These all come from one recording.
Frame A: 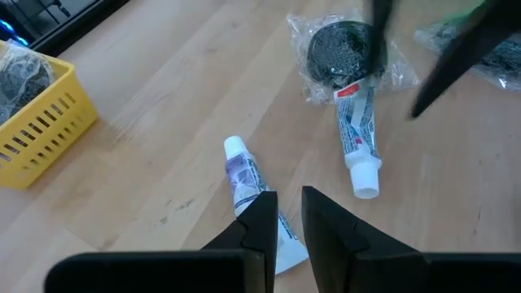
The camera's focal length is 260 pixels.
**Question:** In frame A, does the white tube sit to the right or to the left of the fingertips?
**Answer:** right

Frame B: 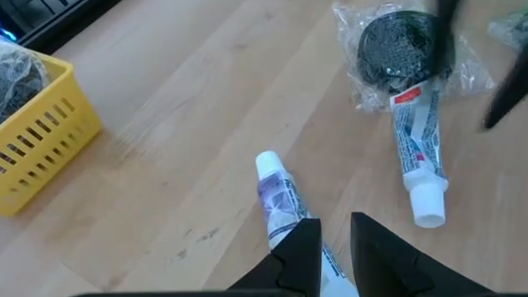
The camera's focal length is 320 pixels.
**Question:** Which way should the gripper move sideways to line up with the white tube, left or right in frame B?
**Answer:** right

